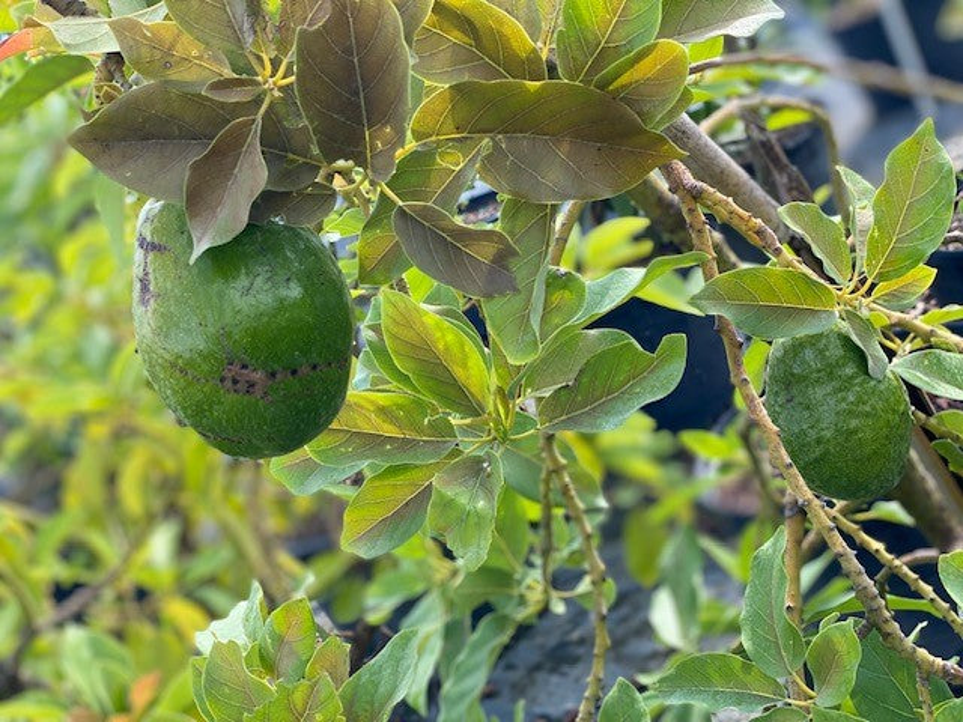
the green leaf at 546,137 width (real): 4.8cm
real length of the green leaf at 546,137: 10.5cm
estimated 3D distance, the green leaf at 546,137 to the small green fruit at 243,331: 14.4cm
